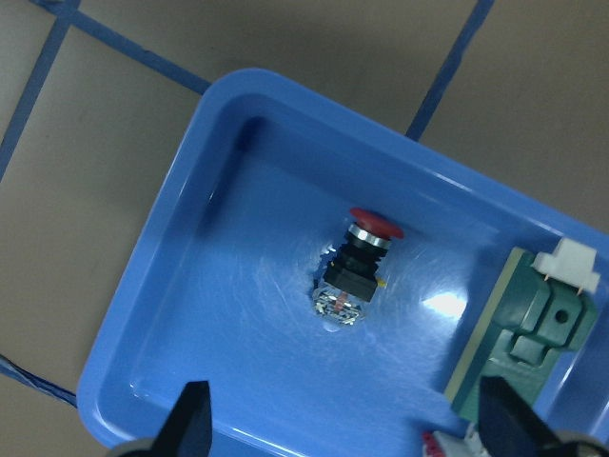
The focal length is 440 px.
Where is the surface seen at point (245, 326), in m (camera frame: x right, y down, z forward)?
(-0.043, 0.067, 0.308)

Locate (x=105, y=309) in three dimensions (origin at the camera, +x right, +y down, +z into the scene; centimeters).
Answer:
(-14.0, 5.5, 30.5)

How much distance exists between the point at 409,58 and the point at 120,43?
190 millimetres

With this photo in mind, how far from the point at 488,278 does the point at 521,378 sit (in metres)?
0.067

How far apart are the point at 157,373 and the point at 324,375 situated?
0.117m

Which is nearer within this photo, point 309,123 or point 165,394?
point 309,123

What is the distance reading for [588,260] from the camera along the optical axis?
10.70 inches

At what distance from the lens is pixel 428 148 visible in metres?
0.270

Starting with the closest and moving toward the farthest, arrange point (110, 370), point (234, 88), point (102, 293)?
1. point (234, 88)
2. point (110, 370)
3. point (102, 293)

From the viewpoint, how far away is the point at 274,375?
0.312 m

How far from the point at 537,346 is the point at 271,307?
172mm

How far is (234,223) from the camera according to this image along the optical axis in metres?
0.300

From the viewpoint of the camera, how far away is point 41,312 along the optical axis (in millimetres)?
304

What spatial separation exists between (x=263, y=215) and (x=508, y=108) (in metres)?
0.181

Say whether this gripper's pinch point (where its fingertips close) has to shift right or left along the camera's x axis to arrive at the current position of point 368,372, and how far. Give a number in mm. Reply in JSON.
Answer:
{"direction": "right", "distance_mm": 31}

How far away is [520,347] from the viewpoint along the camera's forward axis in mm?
277

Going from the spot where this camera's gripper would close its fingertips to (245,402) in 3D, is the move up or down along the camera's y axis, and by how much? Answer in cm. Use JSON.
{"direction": "down", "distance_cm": 6.5}

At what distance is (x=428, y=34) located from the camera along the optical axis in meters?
0.291

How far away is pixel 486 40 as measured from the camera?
0.960ft

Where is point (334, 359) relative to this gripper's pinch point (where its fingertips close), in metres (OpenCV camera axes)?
(0.007, 0.034, 0.152)

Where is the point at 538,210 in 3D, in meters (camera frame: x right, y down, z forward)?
(0.143, -0.012, 0.274)

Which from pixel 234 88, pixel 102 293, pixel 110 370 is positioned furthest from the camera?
pixel 102 293

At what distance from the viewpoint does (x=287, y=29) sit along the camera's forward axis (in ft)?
0.947

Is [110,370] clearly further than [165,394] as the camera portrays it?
No

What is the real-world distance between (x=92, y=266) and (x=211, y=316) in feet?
0.289

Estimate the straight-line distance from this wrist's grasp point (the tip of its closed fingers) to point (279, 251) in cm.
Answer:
15.3

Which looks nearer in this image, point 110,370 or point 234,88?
point 234,88
